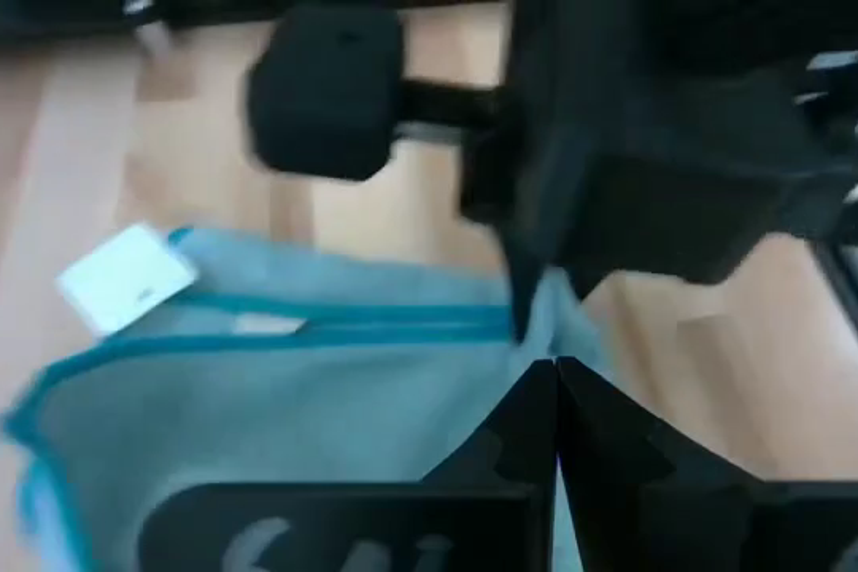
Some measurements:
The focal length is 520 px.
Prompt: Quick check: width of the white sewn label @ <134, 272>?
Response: 1.8 inches.

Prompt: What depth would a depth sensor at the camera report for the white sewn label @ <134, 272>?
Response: 8.4 inches.

